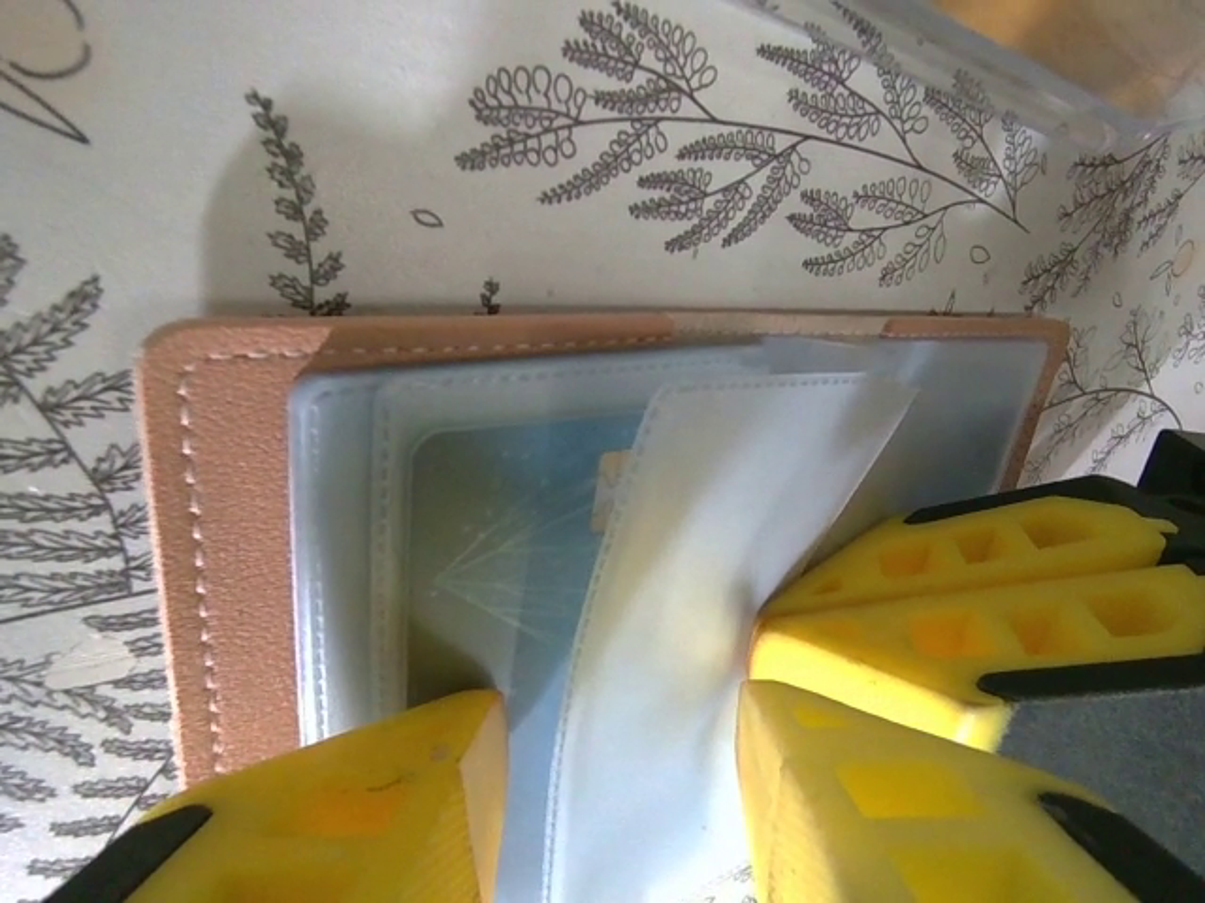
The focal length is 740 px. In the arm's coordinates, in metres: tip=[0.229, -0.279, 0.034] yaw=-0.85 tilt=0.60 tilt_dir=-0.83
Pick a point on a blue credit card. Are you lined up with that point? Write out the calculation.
Blue credit card: at (509, 499)
Spot straight below the gripper: (569, 664)
Gap right in the picture ≈ -0.007 m
Gap up in the picture ≈ 0.029 m
Picture right, in the arm's axes = (cos(yaw), sin(yaw)) = (cos(-0.85), sin(-0.85)) = (0.660, -0.751)
Picture up, in the arm's axes = (-sin(yaw), cos(yaw)) = (0.751, 0.660)
Move = gap right × picture right + gap up × picture up = -0.007 × (0.660, -0.751) + 0.029 × (0.751, 0.660) = (0.017, 0.024) m
Target = tip + move = (0.229, -0.279) + (0.017, 0.024) = (0.246, -0.255) m
Length of the move = √(0.017² + 0.024²) = 0.029 m
Lined up (within 0.02 m)? 0.029 ≥ 0.02, so no
